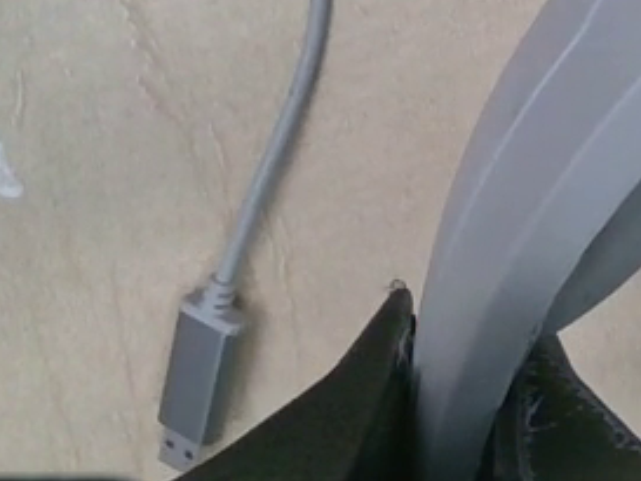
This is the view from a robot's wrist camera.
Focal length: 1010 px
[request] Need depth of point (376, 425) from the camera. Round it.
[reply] Roughly 10 cm.
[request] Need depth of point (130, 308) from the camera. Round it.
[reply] Roughly 27 cm.
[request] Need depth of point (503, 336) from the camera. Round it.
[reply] Roughly 10 cm.
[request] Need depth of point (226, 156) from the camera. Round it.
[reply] Roughly 25 cm.
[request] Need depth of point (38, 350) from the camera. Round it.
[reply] Roughly 28 cm.
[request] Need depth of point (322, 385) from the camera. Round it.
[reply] Roughly 11 cm.
